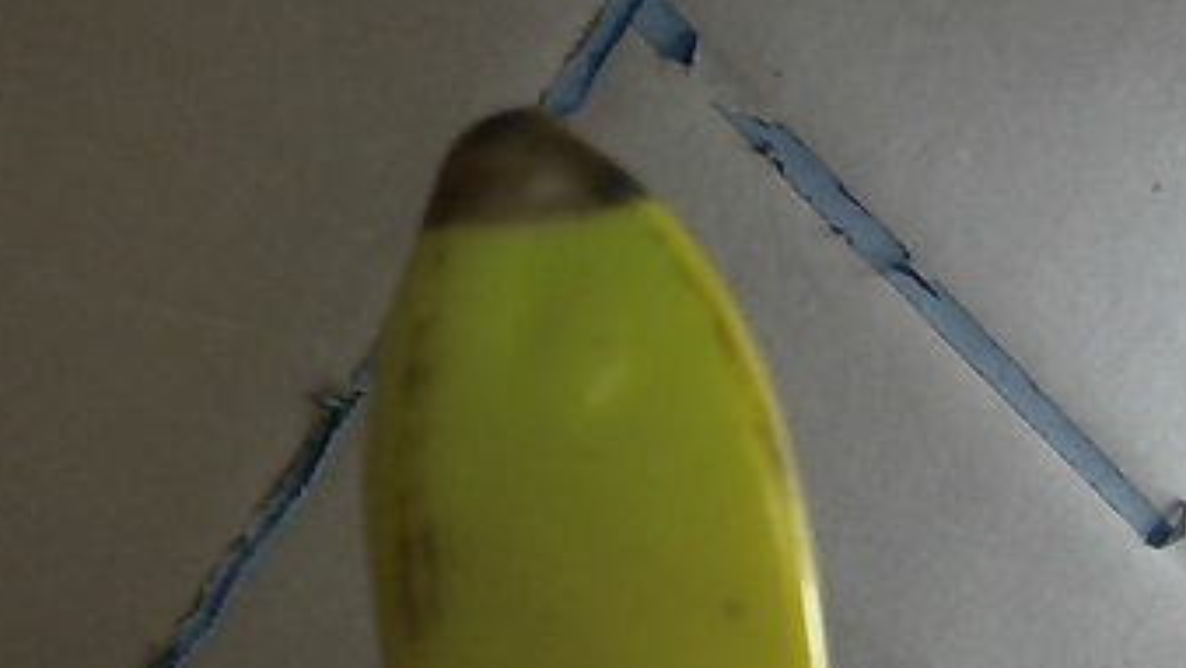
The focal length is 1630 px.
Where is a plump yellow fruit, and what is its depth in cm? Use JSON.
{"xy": [593, 557], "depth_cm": 11.7}
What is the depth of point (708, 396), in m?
0.120
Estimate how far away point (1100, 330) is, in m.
0.488
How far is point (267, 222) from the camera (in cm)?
32.6
